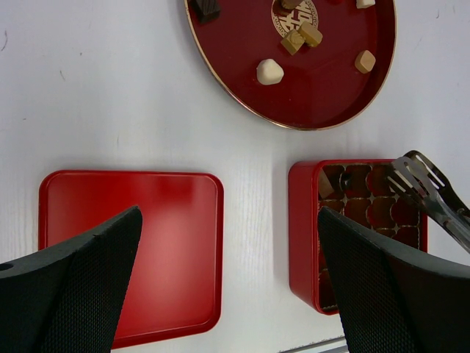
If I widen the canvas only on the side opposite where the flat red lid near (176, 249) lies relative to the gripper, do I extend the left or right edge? right
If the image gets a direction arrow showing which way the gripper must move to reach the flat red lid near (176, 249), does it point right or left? left
